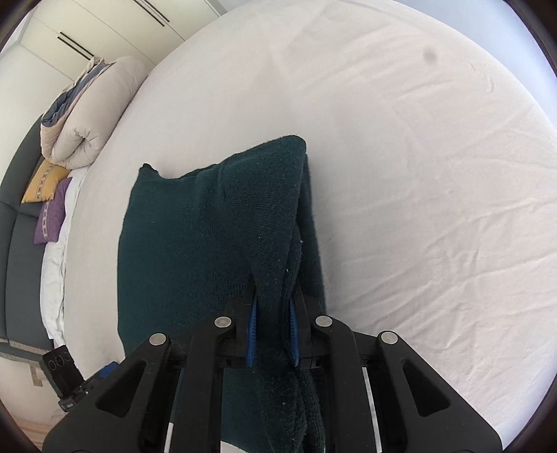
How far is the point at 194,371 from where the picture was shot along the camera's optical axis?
51 mm

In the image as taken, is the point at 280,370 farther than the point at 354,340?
Yes

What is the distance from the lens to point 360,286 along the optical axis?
129 millimetres

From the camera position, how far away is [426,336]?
96 millimetres

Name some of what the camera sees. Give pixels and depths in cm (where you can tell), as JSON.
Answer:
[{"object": "white bed", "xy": [417, 174], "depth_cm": 12.6}, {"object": "dark green knitted sweater", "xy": [195, 244], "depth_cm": 14.9}, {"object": "rolled beige duvet", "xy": [87, 115]}]

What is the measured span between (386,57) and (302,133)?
141mm

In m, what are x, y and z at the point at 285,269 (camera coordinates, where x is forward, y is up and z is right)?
(0.101, -0.019, 0.004)

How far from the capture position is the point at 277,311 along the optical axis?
9.4cm

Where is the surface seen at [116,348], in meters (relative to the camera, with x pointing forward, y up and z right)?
(0.245, -0.199, -0.263)

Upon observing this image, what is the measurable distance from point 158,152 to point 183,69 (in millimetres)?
362

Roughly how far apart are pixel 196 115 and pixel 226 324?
33.4cm

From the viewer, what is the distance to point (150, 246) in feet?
0.554

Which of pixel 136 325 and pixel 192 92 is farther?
pixel 192 92

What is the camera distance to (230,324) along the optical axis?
0.075 m

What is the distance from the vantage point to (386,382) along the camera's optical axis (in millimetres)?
47

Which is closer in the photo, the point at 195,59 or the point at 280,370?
the point at 280,370

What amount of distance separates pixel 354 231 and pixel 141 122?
0.611 metres

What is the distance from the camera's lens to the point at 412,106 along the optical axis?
0.138 m
